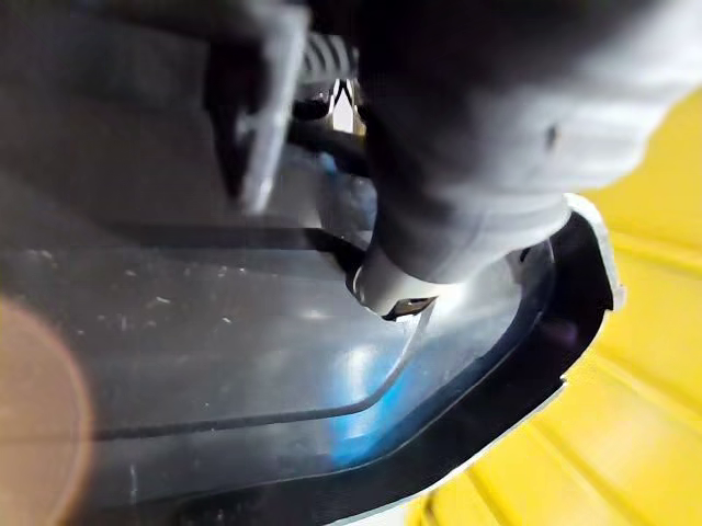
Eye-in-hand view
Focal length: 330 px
### Point [120, 208] is how far from the camera? Roughly is fine.
about 98 mm

### Guess how far point [337, 238] is from the lens. Roughly is fine.
about 117 mm

### Nearer to camera: point [18, 47], or point [522, 82]?
point [522, 82]

### Give me the depth of point [240, 164]. Roughly is fine.
about 101 mm

### Give the depth of point [197, 397] relative to the camera. Roughly is fine.
about 116 mm

### Camera-to-point [261, 273] range? Roughly is fine.
about 111 mm

